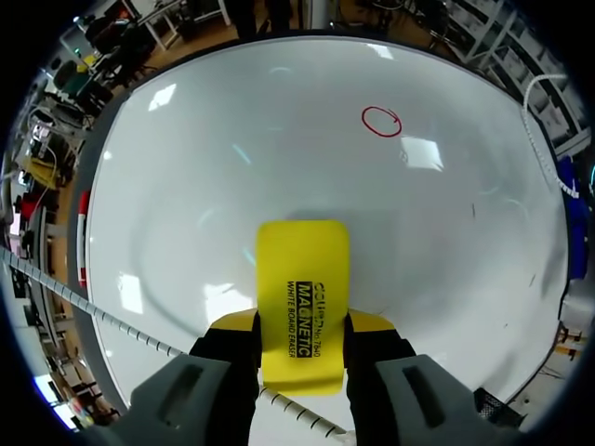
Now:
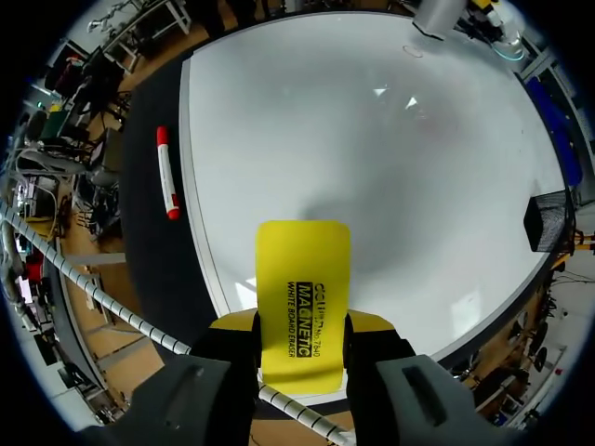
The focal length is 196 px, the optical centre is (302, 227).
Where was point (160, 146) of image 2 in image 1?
[79, 215]
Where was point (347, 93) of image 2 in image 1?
[185, 230]
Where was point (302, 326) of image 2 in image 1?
moved
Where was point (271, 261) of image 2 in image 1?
moved
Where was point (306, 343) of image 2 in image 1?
moved
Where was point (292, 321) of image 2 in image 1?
moved
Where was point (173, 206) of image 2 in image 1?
[81, 279]
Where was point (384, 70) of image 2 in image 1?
[273, 176]
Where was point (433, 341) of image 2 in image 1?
out of view
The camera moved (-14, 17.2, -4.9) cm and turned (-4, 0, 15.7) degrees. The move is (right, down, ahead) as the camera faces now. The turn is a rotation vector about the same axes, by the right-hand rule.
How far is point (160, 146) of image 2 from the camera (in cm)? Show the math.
Match in image 1: (79, 215)
Lens distortion: too large to triangulate
Estimated depth ≈ 19.4 cm
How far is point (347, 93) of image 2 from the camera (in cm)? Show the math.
Match in image 1: (185, 230)
Lens distortion: too large to triangulate
Estimated depth ≈ 18.3 cm
